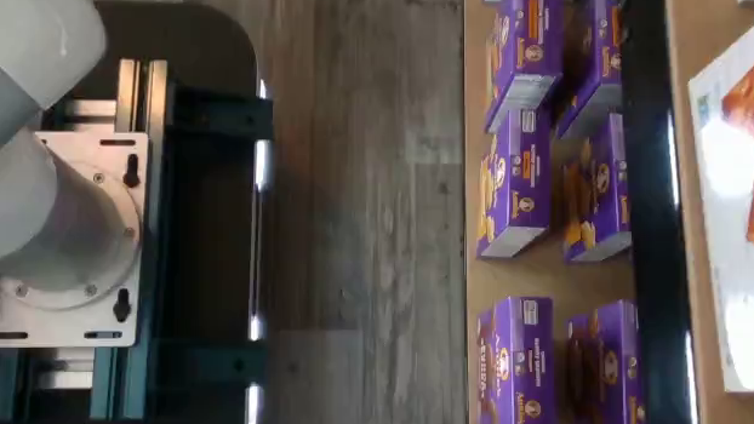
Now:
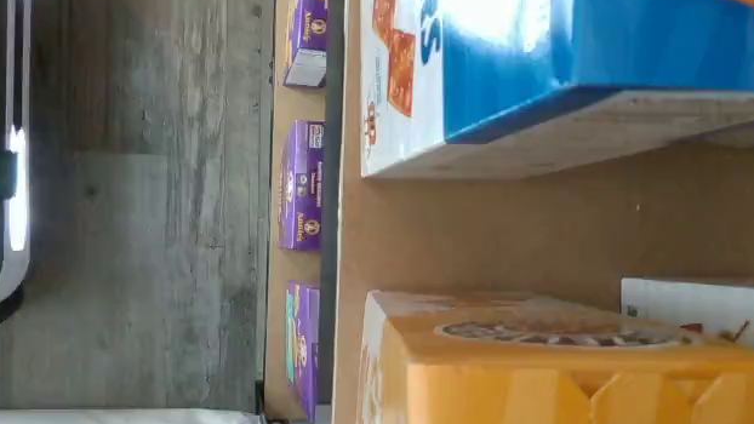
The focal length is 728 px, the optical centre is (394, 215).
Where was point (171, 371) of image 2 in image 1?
out of view
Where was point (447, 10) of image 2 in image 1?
out of view
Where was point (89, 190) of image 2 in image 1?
[290, 367]
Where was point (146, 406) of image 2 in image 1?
out of view
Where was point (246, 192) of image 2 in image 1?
[439, 365]
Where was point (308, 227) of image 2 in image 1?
[529, 408]
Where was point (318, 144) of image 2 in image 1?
[533, 321]
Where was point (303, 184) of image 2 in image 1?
[521, 362]
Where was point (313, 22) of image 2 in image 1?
[521, 200]
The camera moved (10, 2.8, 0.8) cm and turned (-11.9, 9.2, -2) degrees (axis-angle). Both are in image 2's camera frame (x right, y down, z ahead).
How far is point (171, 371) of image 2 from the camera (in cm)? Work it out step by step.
In image 1: out of view, so can't triangulate
Depth by eye ≈ 99.1 cm
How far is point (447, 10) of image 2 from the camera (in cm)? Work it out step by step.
In image 1: out of view, so can't triangulate
Depth by eye ≈ 19.7 cm
